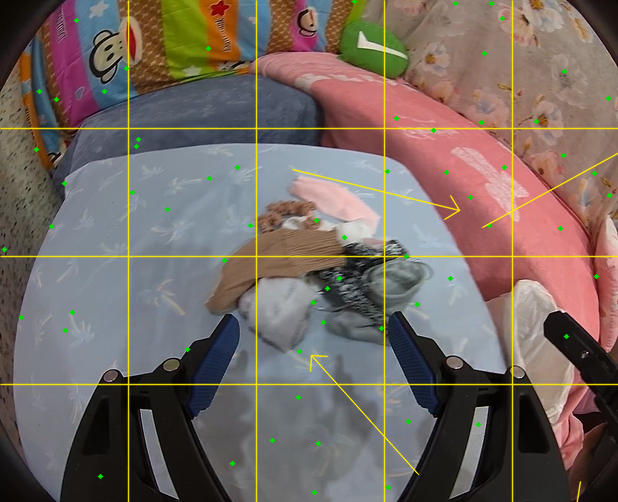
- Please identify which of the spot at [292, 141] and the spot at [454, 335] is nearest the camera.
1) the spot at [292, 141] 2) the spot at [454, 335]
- 2
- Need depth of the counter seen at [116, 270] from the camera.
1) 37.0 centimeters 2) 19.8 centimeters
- 2
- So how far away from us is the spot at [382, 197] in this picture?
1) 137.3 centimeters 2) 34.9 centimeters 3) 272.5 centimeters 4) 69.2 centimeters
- 2
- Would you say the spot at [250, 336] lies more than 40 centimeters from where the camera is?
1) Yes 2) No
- 2
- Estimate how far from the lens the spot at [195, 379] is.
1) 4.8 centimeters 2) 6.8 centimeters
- 2
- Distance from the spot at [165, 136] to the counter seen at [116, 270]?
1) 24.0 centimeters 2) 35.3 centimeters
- 2
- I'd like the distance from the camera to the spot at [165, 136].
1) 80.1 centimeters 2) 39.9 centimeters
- 2
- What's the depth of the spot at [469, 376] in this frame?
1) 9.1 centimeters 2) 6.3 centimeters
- 2
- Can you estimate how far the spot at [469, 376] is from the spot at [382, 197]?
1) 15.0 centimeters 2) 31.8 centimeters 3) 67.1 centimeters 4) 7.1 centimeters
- 2
